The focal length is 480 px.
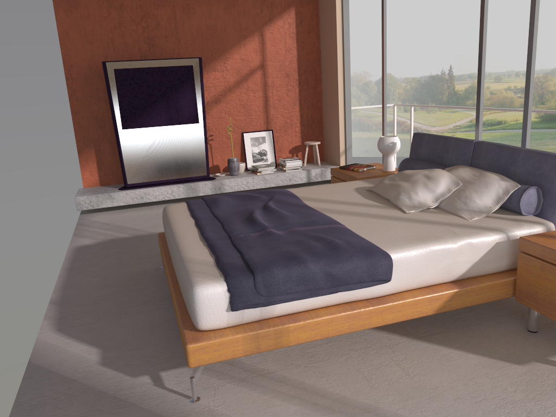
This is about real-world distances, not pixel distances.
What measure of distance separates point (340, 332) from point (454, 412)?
0.64 meters

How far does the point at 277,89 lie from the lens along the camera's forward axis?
22.8 ft

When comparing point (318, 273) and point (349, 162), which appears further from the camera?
point (349, 162)

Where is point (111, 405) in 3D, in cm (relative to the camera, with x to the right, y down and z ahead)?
(-81, 97, 235)

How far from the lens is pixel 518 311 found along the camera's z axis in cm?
302

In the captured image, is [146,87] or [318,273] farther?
[146,87]

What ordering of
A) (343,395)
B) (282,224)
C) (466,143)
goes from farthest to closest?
(466,143), (282,224), (343,395)

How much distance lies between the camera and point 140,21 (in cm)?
621

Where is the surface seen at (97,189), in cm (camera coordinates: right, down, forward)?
(-237, -25, 631)

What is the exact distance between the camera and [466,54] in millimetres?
21020

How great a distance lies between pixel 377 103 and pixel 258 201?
67.3 ft

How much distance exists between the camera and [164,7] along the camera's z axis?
246 inches

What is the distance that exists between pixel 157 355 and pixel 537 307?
214cm

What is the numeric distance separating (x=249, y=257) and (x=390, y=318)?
825 mm

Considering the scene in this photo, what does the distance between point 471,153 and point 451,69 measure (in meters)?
19.6

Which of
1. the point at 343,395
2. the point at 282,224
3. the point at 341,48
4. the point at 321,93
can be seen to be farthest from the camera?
the point at 321,93

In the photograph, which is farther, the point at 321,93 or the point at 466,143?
the point at 321,93

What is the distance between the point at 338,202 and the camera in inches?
144

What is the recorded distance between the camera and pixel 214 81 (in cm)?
665

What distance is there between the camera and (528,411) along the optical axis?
2.14 metres

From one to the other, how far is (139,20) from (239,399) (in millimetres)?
5352

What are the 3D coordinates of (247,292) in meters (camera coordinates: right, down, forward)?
(-0.15, 0.41, 2.34)

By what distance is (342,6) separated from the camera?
20.8ft
